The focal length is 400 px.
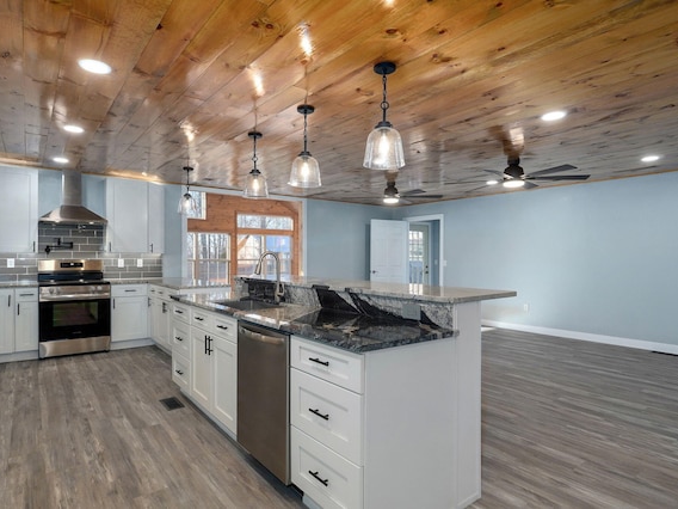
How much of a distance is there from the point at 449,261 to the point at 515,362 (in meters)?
3.29

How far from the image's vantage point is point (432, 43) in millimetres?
1998

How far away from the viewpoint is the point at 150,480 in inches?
87.6

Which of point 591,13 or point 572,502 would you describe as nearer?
point 591,13

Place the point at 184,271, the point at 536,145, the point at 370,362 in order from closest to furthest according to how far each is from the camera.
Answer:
the point at 370,362 → the point at 536,145 → the point at 184,271

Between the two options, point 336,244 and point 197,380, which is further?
point 336,244

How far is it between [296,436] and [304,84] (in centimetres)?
203

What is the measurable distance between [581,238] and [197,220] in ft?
21.8

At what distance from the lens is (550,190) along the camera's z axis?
6.36m

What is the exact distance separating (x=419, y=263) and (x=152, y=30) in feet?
25.2

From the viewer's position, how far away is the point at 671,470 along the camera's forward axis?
2.46 metres

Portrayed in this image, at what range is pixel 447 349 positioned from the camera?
2025mm

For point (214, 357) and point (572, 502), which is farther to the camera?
point (214, 357)

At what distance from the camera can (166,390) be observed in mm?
3667

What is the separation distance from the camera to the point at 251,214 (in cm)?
845

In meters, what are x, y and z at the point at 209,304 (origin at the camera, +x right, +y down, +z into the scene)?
(-0.97, 0.37, 2.95)

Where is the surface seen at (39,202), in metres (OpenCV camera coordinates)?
(-3.73, -0.65, 4.84)

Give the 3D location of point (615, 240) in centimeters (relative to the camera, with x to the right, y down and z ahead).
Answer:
(386, -19, 574)

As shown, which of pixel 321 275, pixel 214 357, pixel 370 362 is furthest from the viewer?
pixel 321 275

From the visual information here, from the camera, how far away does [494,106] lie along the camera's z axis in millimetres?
2904

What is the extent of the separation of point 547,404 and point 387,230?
508 centimetres

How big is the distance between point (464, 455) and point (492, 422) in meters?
1.15

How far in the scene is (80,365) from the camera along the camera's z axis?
14.5ft
